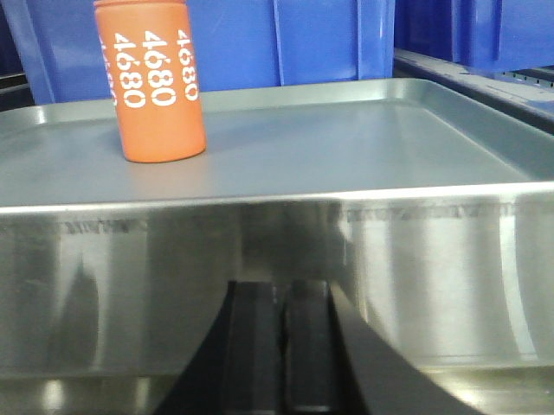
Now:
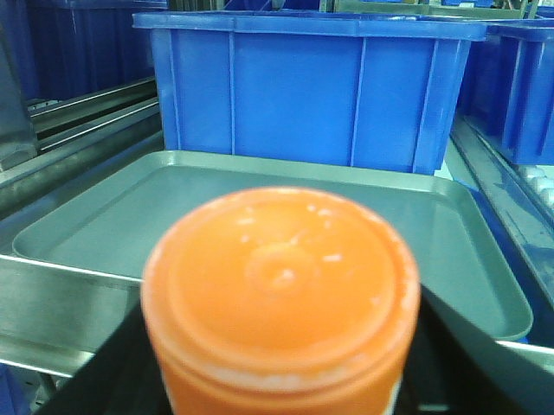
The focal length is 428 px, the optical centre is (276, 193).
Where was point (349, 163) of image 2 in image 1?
[279, 84]
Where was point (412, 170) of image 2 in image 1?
[358, 78]
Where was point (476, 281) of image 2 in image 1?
[476, 155]
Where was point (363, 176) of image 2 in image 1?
[300, 96]
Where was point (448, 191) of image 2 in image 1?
[407, 92]
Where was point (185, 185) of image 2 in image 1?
[60, 137]
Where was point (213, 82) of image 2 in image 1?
[82, 0]
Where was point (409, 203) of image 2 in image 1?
[362, 111]
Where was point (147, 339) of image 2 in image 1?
on the gripper
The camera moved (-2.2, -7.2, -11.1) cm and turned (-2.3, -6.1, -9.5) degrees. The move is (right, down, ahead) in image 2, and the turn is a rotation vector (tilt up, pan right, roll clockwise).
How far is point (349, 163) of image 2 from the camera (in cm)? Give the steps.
In image 1: (279, 84)
Lens distortion: small
Corrected for the turn = (279, 84) rotated by (2.3, 6.1, 9.5) degrees = (345, 70)
Parallax in y = 70 - 163 = -93 px
Pixels from centre = 70 - 193 = -123 px
Depth = (focal length × move down - pixels from centre × move ahead) / parallax = (428 × (-7.2) - (-123) × (-11.1)) / (-93) = (-3081.6 - 1365.3) / (-93) = -4446.9 / (-93) = 47.8 cm
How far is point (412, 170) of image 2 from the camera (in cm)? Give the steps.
In image 1: (358, 78)
Lens distortion: small
Corrected for the turn = (358, 78) rotated by (2.3, 6.1, 9.5) degrees = (428, 75)
Parallax in y = 75 - 170 = -95 px
Pixels from centre = 75 - 193 = -118 px
Depth = (focal length × move down - pixels from centre × move ahead) / parallax = (428 × (-7.2) - (-118) × (-11.1)) / (-95) = (-3081.6 - 1309.8) / (-95) = -4391.4 / (-95) = 46.2 cm
